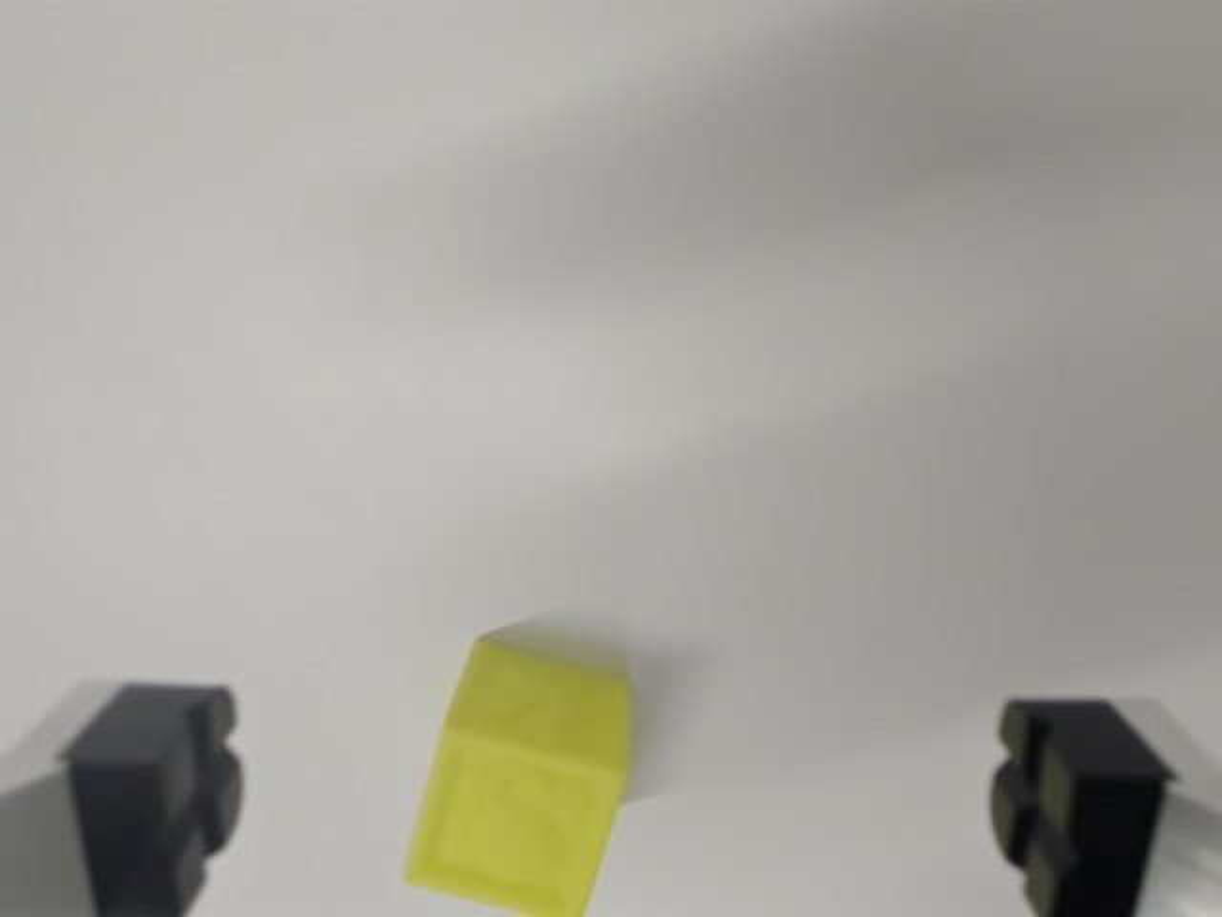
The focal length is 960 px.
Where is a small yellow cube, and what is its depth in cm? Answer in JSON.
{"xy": [524, 793], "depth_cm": 27.6}
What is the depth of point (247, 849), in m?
0.349
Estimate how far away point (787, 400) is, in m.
0.298
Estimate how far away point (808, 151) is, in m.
0.278
